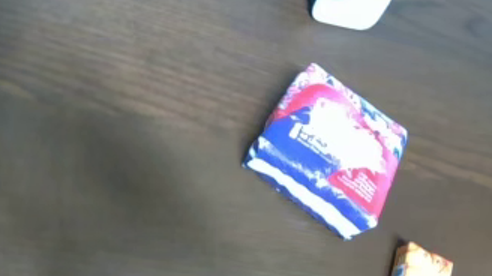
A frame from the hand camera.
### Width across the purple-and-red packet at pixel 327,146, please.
5 inches

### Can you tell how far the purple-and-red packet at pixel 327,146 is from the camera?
18 inches

